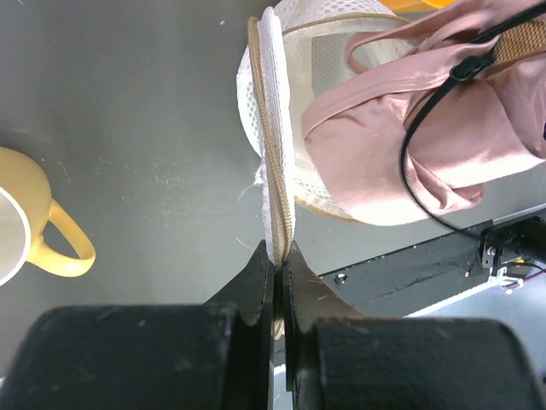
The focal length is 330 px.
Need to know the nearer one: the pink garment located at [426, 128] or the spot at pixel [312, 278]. the spot at pixel [312, 278]
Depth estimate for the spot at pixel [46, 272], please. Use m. ~0.299 meters
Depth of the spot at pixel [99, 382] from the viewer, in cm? ~3.0 centimeters
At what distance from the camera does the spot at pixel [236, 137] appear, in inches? ~12.7 inches
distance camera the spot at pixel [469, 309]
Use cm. ~56.2 centimeters
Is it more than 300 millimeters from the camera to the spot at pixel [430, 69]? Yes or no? no
